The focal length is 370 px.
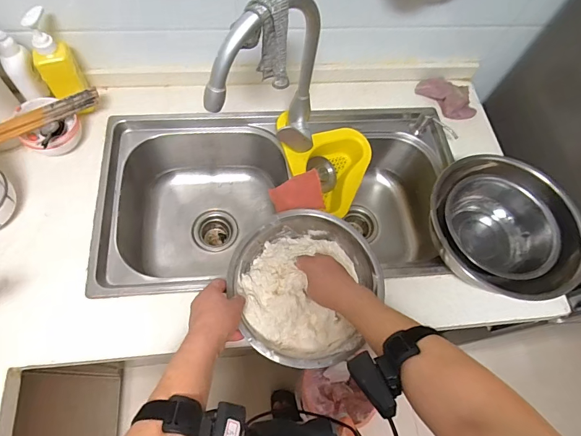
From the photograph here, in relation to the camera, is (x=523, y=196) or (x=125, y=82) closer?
(x=523, y=196)

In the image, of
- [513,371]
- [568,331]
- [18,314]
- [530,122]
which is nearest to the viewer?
[18,314]

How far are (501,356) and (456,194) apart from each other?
1.554 metres

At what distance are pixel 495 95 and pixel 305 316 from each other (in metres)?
0.929

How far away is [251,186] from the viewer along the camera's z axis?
0.940 metres

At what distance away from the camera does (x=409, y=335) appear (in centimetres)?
42.8

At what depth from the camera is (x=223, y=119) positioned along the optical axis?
813mm

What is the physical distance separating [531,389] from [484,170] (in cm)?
165.7

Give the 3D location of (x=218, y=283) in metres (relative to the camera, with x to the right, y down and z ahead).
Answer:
(-0.108, 0.097, 0.535)

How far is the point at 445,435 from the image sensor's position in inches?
14.46

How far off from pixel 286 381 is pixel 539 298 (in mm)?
867

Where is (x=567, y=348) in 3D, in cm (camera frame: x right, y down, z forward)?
(120.3, 56.8, 166.8)

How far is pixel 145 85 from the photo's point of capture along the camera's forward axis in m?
0.828

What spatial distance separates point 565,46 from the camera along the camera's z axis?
3.193ft

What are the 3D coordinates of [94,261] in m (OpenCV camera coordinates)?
(-0.356, 0.079, 0.646)

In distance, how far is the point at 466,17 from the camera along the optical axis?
0.852 meters

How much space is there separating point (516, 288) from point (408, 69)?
1.806ft

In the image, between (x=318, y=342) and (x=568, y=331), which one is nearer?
(x=318, y=342)

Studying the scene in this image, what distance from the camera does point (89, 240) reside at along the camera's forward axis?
0.660 metres

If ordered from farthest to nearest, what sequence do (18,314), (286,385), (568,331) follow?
(568,331) → (286,385) → (18,314)

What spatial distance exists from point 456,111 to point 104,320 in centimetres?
85.0

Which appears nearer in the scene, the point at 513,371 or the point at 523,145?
the point at 523,145

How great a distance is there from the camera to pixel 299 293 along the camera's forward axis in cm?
61.0
